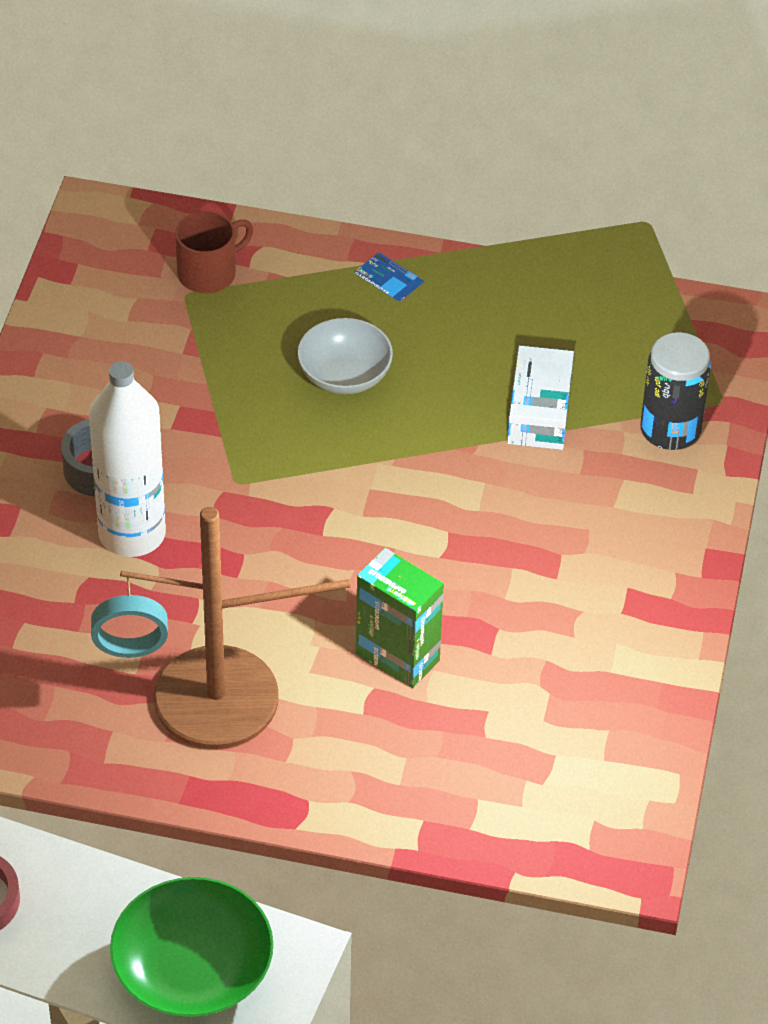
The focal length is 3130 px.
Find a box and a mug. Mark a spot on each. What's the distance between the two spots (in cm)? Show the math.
Box: at (540, 397), depth ≈ 418.9 cm
Mug: at (208, 250), depth ≈ 443.0 cm
Gap in the image plane ≈ 50.7 cm
Depth gap = 443.0 - 418.9 = 24.1 cm
Total distance = √(gap in the image plane² + depth gap²) = √(50.7² + 24.1²) = 56.1 cm
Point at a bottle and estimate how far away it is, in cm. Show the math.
Position in the image: (127, 465)
Edge pixels: (93, 461), (161, 456)
Span in pixels = √((161 - 93)² + (461 - 456)²) = 68 px
Actual span ≈ 8.6 cm
Depth = focal length · actual span / span in pixels = 3130 · 8.6 / 68 = 395.9 cm
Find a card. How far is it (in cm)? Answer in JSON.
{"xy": [389, 276], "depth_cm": 440.9}
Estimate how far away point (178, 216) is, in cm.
448.0
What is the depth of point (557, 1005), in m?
4.681
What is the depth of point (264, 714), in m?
3.897
